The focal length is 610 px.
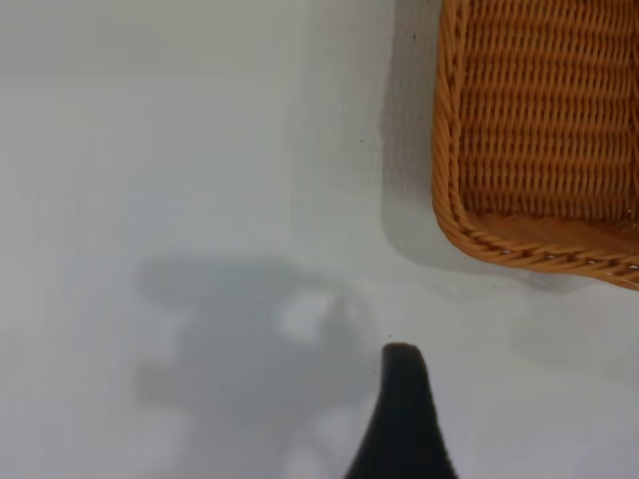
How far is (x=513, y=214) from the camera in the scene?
0.41 meters

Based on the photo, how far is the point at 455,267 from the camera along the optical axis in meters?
0.42

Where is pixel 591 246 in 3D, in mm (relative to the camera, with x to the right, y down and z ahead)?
(144, 0, 335)

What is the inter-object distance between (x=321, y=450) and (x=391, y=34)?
0.941ft

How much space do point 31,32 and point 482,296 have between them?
0.35m

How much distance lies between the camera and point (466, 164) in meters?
0.41

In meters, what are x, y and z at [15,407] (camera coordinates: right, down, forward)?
(-0.193, 0.100, 0.384)

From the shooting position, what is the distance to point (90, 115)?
0.40 m

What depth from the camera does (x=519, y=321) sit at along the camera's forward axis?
420mm

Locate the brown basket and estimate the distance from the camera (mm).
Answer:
[539, 150], 412 mm

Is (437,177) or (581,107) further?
(581,107)

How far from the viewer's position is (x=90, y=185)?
1.311ft

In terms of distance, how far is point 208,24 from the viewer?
0.42 meters

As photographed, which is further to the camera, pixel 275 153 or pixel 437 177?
pixel 275 153

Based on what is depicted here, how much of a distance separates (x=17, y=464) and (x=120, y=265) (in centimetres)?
13.6

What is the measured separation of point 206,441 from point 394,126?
244mm

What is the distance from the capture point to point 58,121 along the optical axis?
0.40 meters
